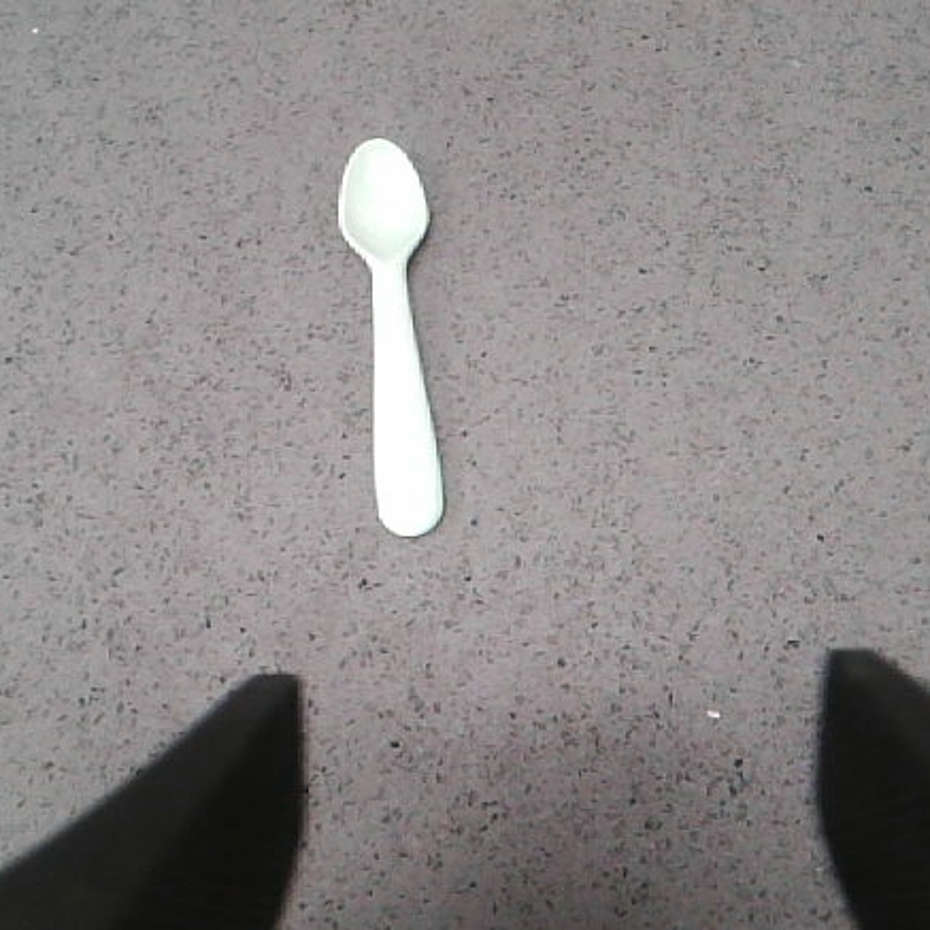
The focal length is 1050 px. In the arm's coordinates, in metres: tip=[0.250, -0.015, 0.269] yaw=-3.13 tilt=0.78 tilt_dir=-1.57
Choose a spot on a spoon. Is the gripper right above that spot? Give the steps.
Spoon: at (392, 343)
Where the gripper would land: (537, 842)
Error right in the picture ≈ -0.051 m
Error up in the picture ≈ 0.162 m
Picture right, in the arm's axes = (cos(yaw), sin(yaw)) = (cos(-3.13), sin(-3.13)) = (-1.000, -0.012)
Picture up, in the arm's axes = (-sin(yaw), cos(yaw)) = (0.012, -1.000)
Move = error right * picture right + error up * picture up = -0.051 * (-1.000, -0.012) + 0.162 * (0.012, -1.000) = (0.053, -0.161) m
Goal = tip + move = (0.250, -0.015) + (0.053, -0.161) = (0.303, -0.176) m
Distance to move = sqrt(0.053^2 + (-0.161)^2) = 0.169 m
Lined up (within 0.02 m)? 0.169 >= 0.02, so no
